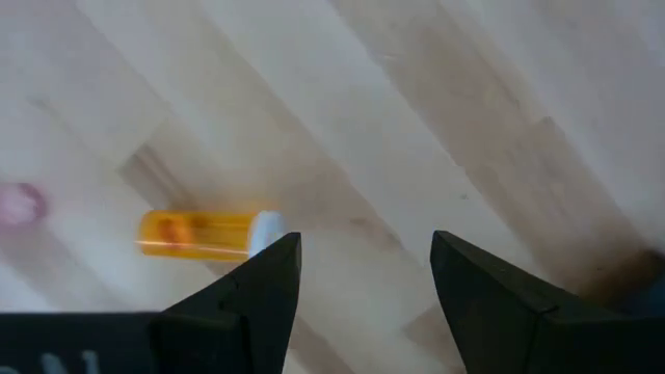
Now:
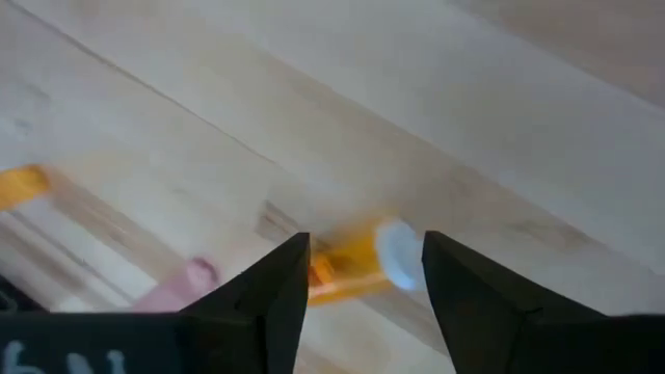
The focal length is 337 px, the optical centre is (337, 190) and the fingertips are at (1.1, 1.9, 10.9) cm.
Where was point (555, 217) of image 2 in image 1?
[386, 225]
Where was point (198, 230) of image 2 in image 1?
[47, 155]
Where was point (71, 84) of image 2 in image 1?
out of view
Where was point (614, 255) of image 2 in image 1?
[410, 260]
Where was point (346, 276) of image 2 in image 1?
[205, 241]
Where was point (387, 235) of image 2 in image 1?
[264, 218]
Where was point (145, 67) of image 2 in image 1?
out of view
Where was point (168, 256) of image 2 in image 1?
out of view
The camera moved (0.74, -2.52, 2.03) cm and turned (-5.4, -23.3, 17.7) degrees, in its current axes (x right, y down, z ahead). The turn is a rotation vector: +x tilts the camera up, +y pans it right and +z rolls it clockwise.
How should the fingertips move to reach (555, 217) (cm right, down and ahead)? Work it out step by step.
In image 1: (386, 225)
Lens distortion: small
Corrected for the turn = (386, 225) rotated by (5.4, 23.3, -17.7) degrees = (546, 153)
Shift in y = 153 − 217 = -64 px
Pixels from centre = 153 − 190 = -37 px
Depth = (focal length × move down − pixels from centre × move ahead) ÷ shift = (337 × (-2.52) − (-37) × 2.03) ÷ (-64) = (-849.24 − (-75.11)) ÷ (-64) = -774.13 ÷ (-64) = 12.1 cm
Right of the camera = (x − centre x) × depth ÷ focal length = (555 − 337) × 12.1 ÷ 337 = 7.8 cm
Down from the camera = (y − centre y) × depth ÷ focal length = (217 − 190) × 12.1 ÷ 337 = 1.0 cm
From the fingertips = (right, down, depth) − fingertips = (7.8, 1.0, 12.1) − (1.1, 1.9, 10.9) = (6.7, -0.9, 1.2) cm
Between the fingers? no
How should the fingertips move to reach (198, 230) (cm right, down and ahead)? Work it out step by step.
In image 1: (47, 155)
Lens distortion: small
Corrected for the turn = (47, 155) rotated by (5.4, 23.3, -17.7) degrees = (227, 187)
Shift in y = 187 − 230 = -43 px
Pixels from centre = 187 − 190 = -3 px
Depth = (focal length × move down − pixels from centre × move ahead) ÷ shift = (337 × (-2.52) − (-3) × 2.03) ÷ (-43) = (-849.24 − (-6.09)) ÷ (-43) = -843.15 ÷ (-43) = 19.6 cm
Right of the camera = (x − centre x) × depth ÷ focal length = (198 − 337) × 19.6 ÷ 337 = -8.1 cm
Down from the camera = (y − centre y) × depth ÷ focal length = (230 − 190) × 19.6 ÷ 337 = 2.3 cm
From the fingertips = (right, down, depth) − fingertips = (-8.1, 2.3, 19.6) − (1.1, 1.9, 10.9) = (-9.2, 0.4, 8.7) cm
Between the fingers? no
